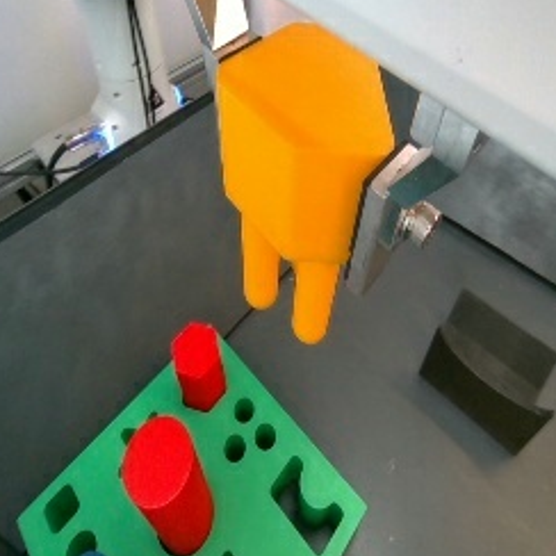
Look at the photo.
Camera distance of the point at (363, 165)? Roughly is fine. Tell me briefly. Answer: About 5 inches.
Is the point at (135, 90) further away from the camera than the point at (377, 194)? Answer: yes
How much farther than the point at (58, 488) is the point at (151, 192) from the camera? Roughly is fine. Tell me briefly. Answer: The gap is 4 inches.
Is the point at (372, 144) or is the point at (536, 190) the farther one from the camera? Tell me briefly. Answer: The point at (536, 190) sits farther back.
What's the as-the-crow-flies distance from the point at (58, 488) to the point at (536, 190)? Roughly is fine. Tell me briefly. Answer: Roughly 26 inches in a straight line.
